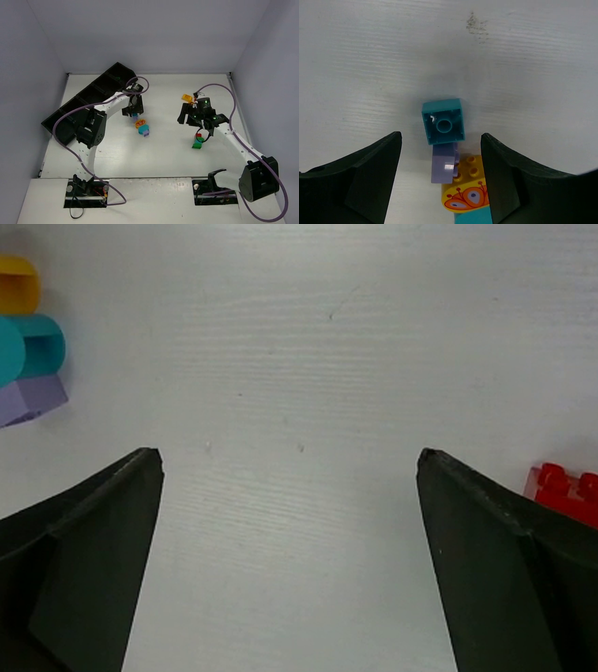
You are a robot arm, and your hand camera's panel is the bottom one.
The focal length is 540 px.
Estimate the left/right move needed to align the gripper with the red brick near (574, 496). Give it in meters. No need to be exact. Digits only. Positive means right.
+0.11
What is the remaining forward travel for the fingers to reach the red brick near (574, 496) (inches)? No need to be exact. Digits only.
1
